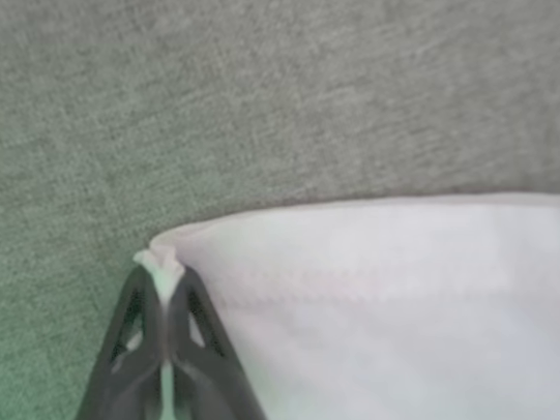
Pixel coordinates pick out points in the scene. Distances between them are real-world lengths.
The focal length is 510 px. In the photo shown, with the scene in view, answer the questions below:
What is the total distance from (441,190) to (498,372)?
37mm

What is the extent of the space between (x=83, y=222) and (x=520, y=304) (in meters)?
0.087

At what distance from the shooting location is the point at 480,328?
0.109m

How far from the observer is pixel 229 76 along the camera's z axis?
9.7cm

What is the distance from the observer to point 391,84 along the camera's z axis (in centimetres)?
10.5

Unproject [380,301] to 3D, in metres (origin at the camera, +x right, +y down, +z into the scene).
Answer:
(0.019, 0.018, 0.105)

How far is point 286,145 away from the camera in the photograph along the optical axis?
101 mm

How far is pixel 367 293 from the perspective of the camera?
0.342 feet

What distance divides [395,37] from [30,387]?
0.099 metres

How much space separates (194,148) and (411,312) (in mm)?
53

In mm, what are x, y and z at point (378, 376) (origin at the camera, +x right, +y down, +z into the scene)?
(18, 32, 103)

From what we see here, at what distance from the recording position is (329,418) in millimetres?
100

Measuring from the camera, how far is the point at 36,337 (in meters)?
0.091

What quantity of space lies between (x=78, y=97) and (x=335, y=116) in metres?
0.050

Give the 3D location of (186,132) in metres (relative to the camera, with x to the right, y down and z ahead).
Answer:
(-0.018, -0.015, 0.096)

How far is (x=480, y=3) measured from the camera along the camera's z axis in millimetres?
108

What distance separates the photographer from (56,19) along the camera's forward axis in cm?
8.8
